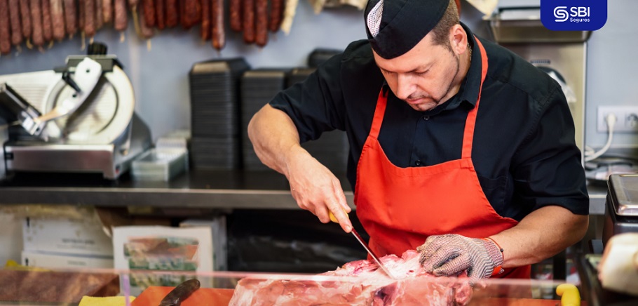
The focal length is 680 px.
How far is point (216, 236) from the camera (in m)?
3.391
